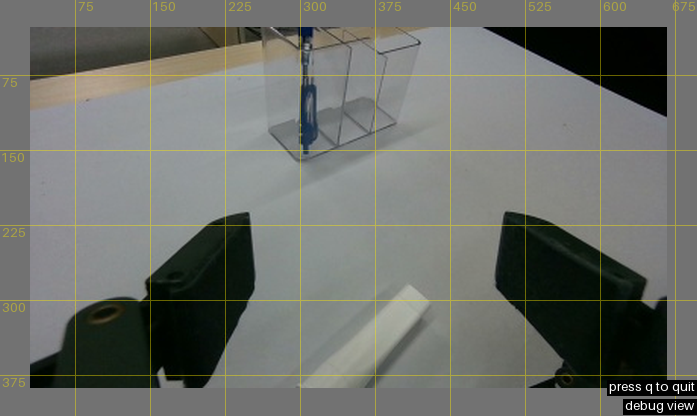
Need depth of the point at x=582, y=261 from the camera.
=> 2.7 inches.
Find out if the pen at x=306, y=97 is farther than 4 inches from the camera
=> Yes.
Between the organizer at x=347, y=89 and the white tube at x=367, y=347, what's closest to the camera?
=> The white tube.
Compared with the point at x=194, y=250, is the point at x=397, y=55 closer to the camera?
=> No.
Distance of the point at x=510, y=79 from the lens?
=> 18.2 inches.
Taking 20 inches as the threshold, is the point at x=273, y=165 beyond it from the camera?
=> No.
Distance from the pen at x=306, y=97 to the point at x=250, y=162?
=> 3.1 inches.
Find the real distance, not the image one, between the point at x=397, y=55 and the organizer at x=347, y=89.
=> 2.1 inches.
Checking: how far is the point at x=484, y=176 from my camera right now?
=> 12.4 inches.
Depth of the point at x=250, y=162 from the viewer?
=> 11.3 inches.
